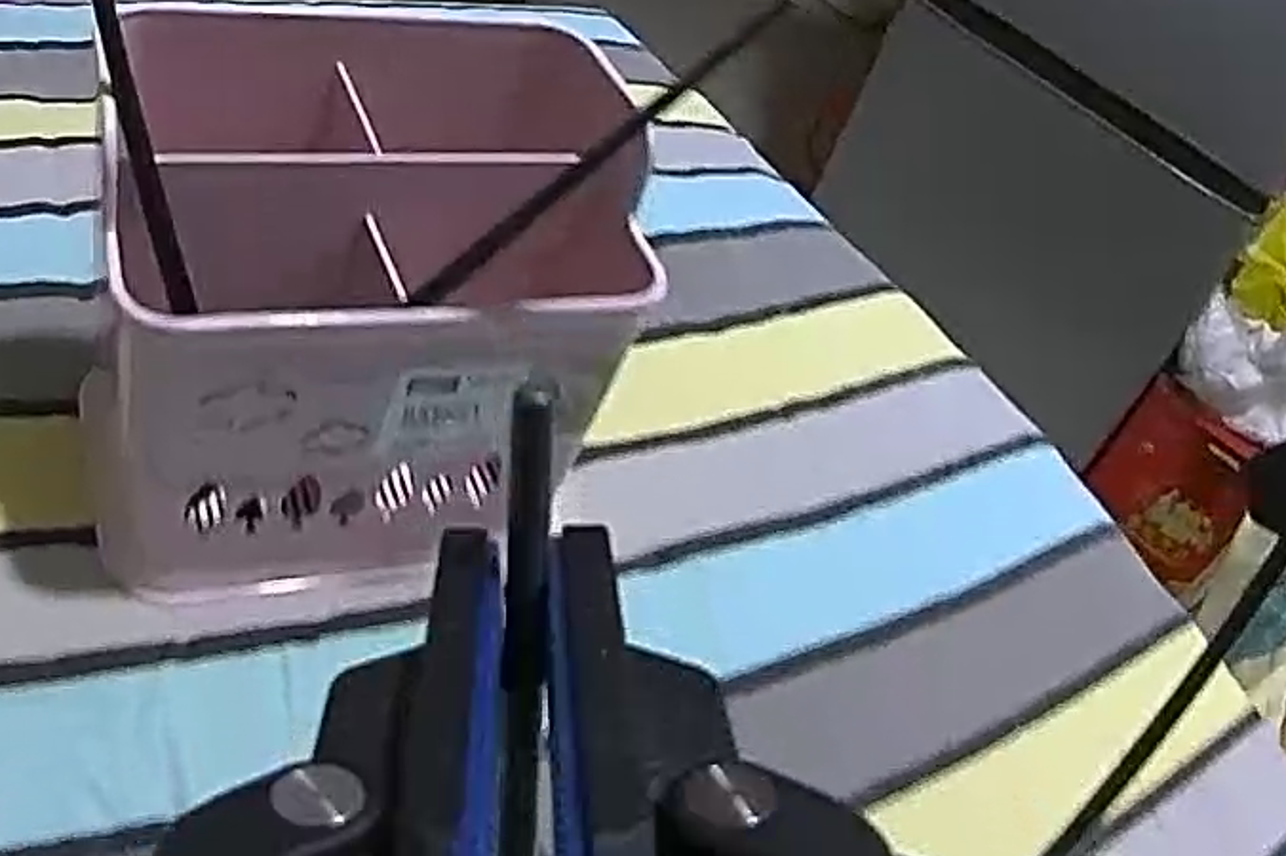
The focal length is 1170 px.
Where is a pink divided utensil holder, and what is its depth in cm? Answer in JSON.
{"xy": [316, 427], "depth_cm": 29.7}
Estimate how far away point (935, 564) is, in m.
0.396
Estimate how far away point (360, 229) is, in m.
0.315
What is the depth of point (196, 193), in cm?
28.9
